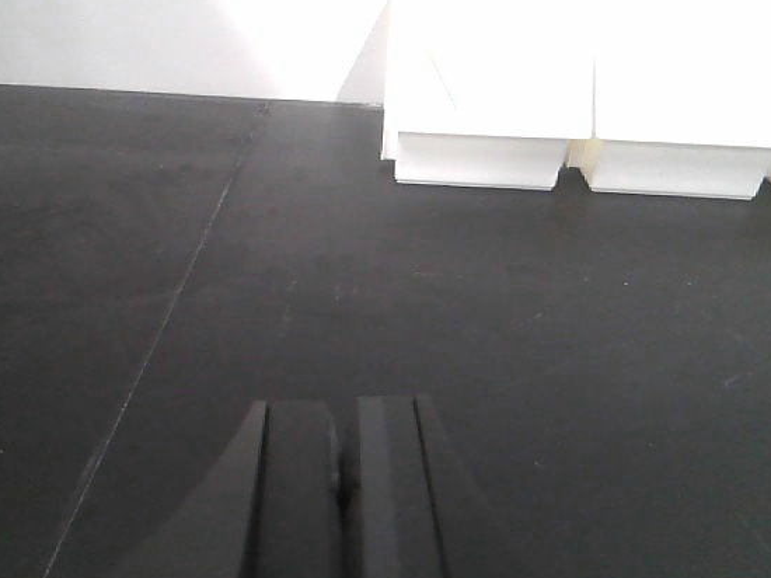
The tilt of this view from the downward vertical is 57°.
